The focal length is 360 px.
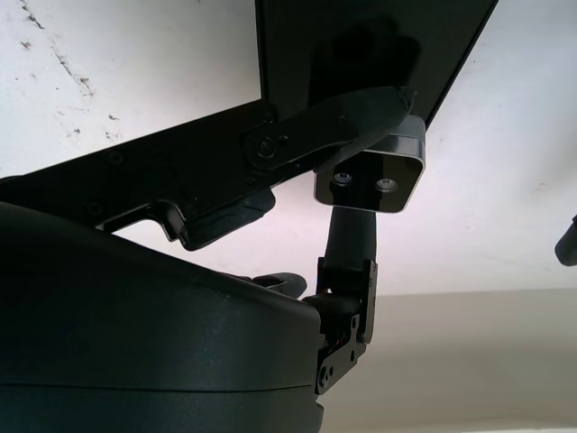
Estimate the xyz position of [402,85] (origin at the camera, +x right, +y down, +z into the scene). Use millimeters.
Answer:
(47, -59, 157)

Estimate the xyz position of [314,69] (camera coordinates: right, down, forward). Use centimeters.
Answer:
(0.8, -6.1, 14.7)

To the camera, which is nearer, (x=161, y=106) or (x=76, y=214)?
(x=76, y=214)

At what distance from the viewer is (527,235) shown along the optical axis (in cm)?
43.7

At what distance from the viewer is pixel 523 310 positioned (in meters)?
0.764

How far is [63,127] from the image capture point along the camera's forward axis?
0.227 meters

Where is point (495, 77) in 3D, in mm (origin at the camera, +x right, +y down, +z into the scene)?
(117, -82, 206)

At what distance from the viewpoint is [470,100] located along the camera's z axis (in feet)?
0.726

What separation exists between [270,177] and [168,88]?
0.477 feet

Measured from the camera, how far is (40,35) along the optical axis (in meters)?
0.169

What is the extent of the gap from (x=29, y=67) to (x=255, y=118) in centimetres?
17.1

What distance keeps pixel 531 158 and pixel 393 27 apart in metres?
0.217

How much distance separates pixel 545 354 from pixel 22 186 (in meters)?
1.069

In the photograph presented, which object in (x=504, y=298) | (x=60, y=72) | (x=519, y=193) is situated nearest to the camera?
(x=60, y=72)

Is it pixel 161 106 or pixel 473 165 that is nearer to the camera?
pixel 161 106

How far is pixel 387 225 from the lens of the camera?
38.9 centimetres

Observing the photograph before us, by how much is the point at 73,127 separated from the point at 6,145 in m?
0.055

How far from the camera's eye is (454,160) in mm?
280

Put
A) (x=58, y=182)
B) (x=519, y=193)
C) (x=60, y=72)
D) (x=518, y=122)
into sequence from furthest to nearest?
(x=519, y=193)
(x=518, y=122)
(x=60, y=72)
(x=58, y=182)

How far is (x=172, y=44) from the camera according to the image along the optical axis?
0.176 m

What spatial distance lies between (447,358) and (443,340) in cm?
4.1

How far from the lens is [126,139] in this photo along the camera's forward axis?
0.786 feet

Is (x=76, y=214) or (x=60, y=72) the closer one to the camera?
(x=76, y=214)
